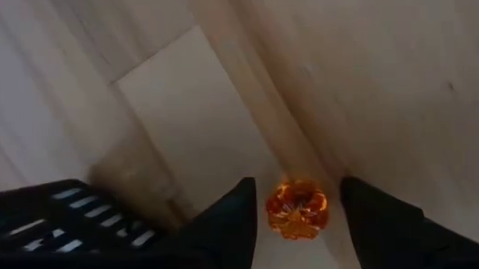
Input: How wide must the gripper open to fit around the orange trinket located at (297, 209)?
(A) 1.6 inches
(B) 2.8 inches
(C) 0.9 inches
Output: C
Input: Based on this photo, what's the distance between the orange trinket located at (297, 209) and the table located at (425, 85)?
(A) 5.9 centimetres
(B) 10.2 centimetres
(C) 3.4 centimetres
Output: A
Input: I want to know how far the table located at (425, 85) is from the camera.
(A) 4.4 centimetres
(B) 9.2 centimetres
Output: B
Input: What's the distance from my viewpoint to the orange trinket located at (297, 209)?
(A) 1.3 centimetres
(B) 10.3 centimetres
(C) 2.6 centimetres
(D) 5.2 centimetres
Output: B
